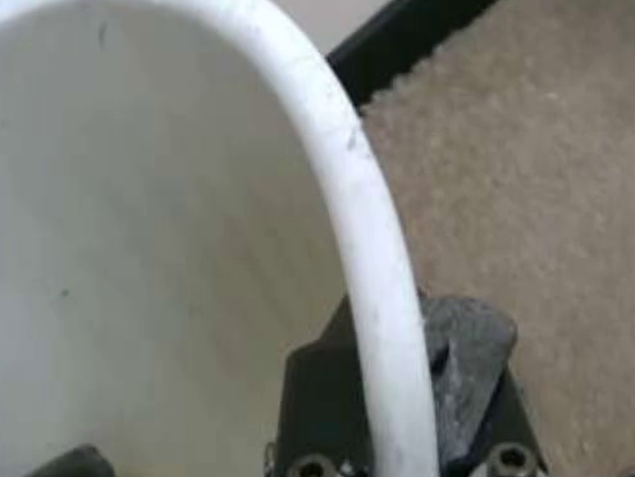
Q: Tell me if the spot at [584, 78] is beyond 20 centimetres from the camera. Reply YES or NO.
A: YES
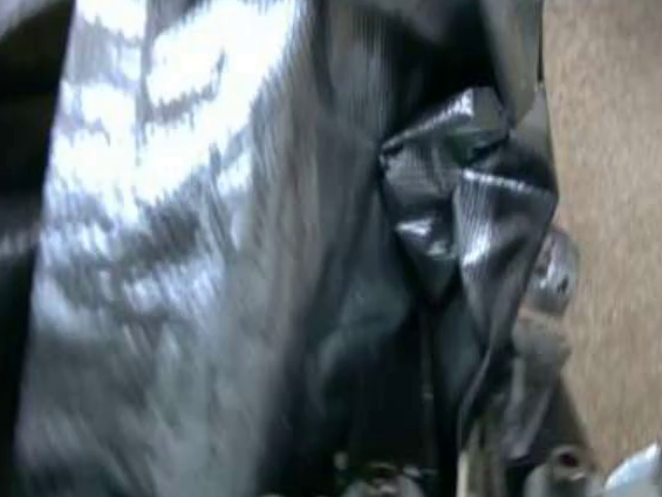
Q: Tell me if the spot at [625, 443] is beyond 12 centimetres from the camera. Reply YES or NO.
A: YES
